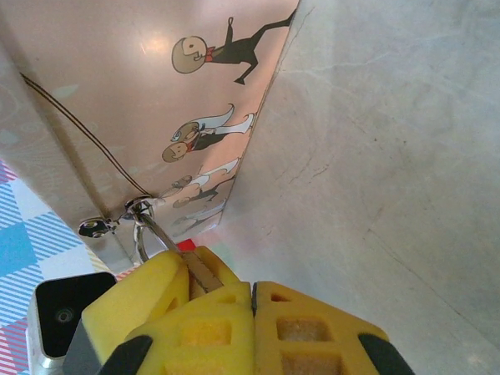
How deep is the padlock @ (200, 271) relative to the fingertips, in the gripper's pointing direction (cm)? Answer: 1.6 centimetres from the fingertips.
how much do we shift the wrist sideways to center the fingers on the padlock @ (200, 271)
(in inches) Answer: For the padlock @ (200, 271): 0.7 inches left.
